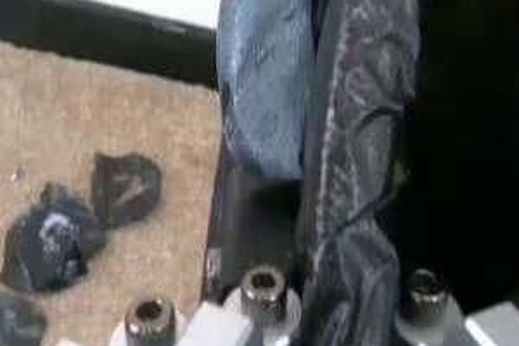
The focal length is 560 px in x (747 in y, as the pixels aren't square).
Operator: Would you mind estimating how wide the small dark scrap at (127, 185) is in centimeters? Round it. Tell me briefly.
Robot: I'd estimate 6 centimeters.
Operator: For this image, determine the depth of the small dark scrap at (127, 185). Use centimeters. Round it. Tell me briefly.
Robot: The depth is 49 centimeters.
